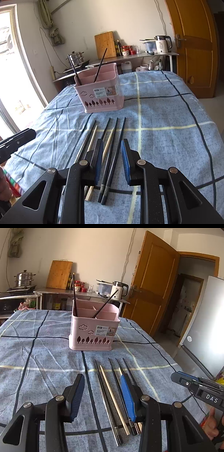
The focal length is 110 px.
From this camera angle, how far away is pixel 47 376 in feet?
0.724

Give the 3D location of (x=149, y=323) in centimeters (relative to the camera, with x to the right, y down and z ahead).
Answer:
(65.0, -29.6, 187.1)

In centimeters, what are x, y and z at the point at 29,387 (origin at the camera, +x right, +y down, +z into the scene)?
(-17.6, 10.0, 17.4)

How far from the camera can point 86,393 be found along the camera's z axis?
21.8 centimetres

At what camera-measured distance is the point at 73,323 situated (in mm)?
301

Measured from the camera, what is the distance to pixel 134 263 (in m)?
1.553

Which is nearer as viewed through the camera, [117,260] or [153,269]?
[153,269]

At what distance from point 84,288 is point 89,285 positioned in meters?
0.110

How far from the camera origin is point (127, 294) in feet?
5.043

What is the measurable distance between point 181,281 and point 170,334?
179.1 cm

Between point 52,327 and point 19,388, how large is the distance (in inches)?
11.31

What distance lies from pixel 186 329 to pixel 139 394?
301.2 centimetres

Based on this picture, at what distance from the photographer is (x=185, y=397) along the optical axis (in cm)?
26.9

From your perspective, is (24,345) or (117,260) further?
(117,260)

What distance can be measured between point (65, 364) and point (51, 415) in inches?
9.30

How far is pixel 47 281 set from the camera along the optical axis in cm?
124.5

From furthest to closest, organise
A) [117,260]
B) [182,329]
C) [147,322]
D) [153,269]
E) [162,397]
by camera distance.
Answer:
[182,329], [147,322], [117,260], [153,269], [162,397]

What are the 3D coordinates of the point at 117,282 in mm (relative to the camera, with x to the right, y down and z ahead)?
(85, -717, 1269)

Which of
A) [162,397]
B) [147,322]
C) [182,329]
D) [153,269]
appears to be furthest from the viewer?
[182,329]

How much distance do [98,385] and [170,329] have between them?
3688 mm

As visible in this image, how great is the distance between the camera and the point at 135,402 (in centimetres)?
7.3

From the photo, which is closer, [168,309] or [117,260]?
[117,260]

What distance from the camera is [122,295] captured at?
136.5cm
